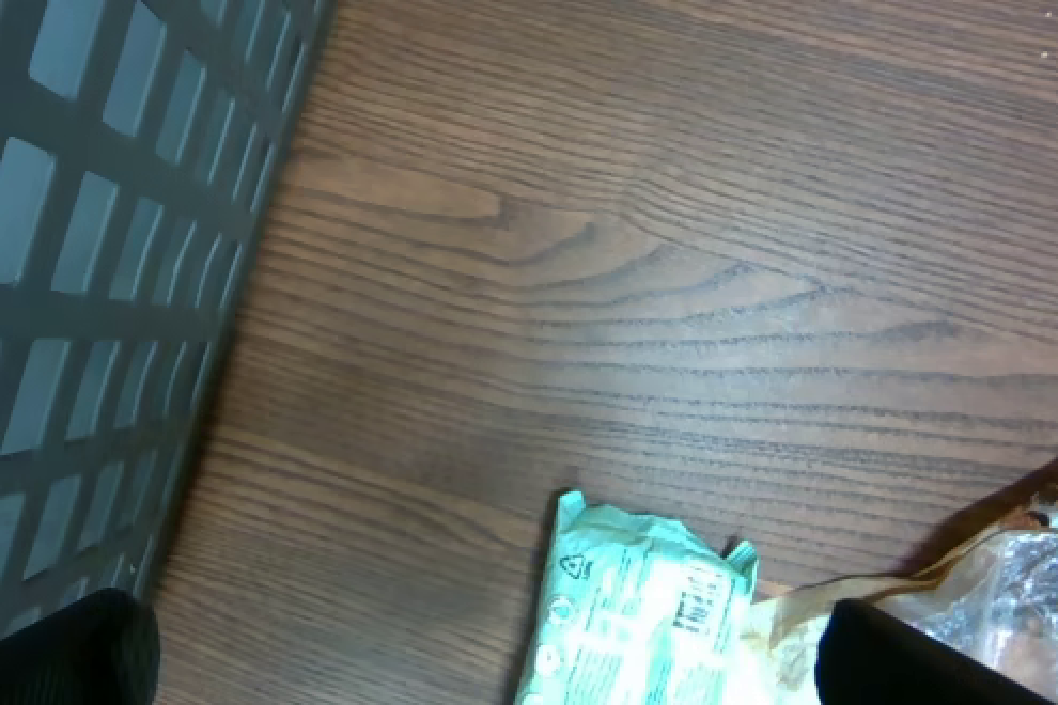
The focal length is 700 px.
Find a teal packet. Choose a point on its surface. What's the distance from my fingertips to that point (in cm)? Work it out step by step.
Where the fingertips would meet: at (469, 631), depth ≈ 9.5 cm
Teal packet: at (642, 594), depth ≈ 25.7 cm
Forward = object depth − fingertip depth = 25.7 − 9.5 = 16.2 cm
Right of the fingertips ≈ 6.2 cm
Down from the fingertips ≈ 4.4 cm
Total distance = √(forward² + right² + down²) = √(16.2² + 6.2² + 4.4²) = 17.9 cm
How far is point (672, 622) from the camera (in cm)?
25.6
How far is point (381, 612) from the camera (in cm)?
28.8
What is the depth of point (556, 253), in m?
0.28
